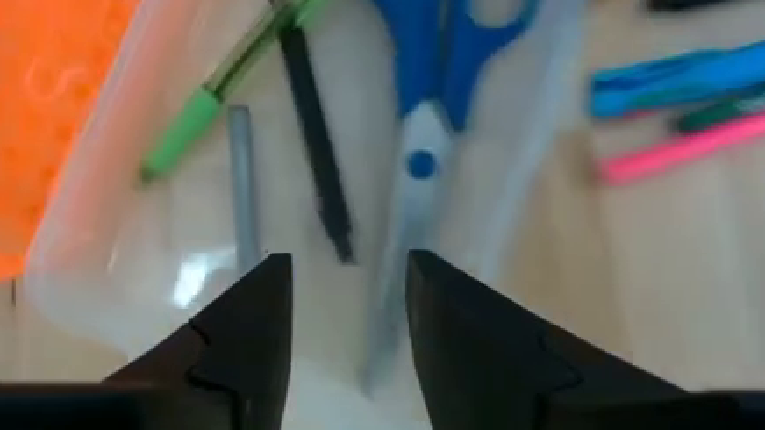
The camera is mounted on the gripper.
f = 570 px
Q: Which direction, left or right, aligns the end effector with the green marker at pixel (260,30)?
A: From what I can see, left.
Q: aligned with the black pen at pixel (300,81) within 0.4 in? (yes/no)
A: no
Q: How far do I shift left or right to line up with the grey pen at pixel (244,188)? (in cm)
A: From here, 3.1 cm to the left.
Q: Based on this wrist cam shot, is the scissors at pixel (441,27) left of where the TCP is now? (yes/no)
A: no
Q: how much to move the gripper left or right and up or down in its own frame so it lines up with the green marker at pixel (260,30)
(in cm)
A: Move the gripper 2.5 cm to the left and 3.7 cm up.
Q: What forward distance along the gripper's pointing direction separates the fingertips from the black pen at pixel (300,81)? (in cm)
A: About 10.8 cm.
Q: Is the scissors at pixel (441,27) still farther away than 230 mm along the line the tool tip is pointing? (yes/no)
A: no
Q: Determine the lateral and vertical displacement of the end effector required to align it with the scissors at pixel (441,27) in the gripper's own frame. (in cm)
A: To center the scissors at pixel (441,27) on the tool axis, the gripper moves 3.9 cm to the right and 3.8 cm up.
